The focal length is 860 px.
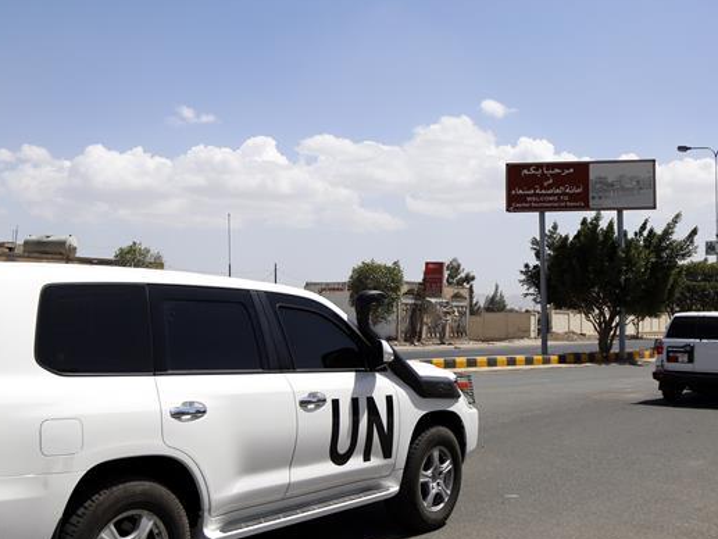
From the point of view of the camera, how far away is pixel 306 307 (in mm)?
5961

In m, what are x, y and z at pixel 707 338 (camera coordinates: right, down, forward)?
(6.84, 1.35, 16.59)

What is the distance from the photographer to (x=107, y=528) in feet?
14.4

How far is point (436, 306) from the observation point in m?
58.2

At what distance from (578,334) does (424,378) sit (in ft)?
236

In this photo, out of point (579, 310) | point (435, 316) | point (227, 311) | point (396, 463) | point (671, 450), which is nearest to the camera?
point (227, 311)

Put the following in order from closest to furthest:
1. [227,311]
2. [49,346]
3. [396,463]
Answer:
[49,346]
[227,311]
[396,463]

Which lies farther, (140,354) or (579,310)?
(579,310)

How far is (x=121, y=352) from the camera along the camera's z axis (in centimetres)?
466

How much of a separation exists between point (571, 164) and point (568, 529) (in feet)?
111

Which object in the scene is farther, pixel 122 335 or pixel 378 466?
pixel 378 466

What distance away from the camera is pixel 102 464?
4.44 meters

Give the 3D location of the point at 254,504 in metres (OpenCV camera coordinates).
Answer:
(-0.62, 1.40, 5.15)

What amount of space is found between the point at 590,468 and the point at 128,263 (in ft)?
154

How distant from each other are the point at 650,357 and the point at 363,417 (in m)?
36.4

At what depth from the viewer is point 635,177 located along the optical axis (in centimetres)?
3832

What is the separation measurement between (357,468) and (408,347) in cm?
4534

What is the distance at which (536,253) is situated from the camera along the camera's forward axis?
1480 inches

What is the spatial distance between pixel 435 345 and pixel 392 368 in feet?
164

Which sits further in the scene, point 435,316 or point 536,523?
point 435,316

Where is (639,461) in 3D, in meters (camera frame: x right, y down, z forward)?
(3.26, 2.23, 9.87)

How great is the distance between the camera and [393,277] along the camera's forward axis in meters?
61.6

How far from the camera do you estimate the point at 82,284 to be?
464 centimetres
